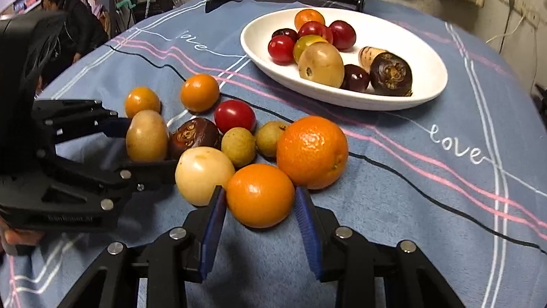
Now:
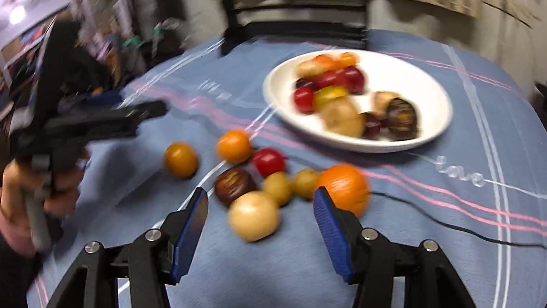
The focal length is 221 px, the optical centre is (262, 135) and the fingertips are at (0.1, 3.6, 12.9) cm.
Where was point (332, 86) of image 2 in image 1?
[314, 35]
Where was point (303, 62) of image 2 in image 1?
[288, 15]
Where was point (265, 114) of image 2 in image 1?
[239, 63]
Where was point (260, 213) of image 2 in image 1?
[211, 172]
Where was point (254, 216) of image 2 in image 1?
[203, 176]
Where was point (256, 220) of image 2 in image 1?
[205, 181]
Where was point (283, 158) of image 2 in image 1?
[250, 110]
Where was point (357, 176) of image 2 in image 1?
[332, 133]
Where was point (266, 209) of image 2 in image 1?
[218, 169]
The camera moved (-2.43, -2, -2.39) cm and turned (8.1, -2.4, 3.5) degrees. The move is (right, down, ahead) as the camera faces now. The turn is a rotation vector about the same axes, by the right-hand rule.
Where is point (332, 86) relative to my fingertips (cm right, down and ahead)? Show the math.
In image 1: (314, 35)
Lens distortion: too large to triangulate
Depth by eye ≈ 24.3 cm
Right of the camera ≈ 8.2 cm
Down from the camera ≈ -5.7 cm
From the fingertips = (right, down, depth) - fingertips = (8.2, -5.7, 24.3) - (0.1, 3.6, 12.9) = (8.1, -9.3, 11.4) cm
Would the fingertips close on that exact spot? no
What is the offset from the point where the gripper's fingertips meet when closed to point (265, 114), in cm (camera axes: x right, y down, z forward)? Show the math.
In image 1: (239, 63)
Lens distortion: too large to triangulate
Depth by eye ≈ 28.5 cm
Right of the camera = (x - centre x) · depth / focal length = (265 - 262) · 28.5 / 221 = 0.4 cm
Down from the camera = (y - centre y) · depth / focal length = (114 - 135) · 28.5 / 221 = -2.7 cm
From the fingertips = (right, down, depth) - fingertips = (0.4, -2.7, 28.5) - (0.1, 3.6, 12.9) = (0.3, -6.3, 15.6) cm
Would the fingertips close on that exact spot? no
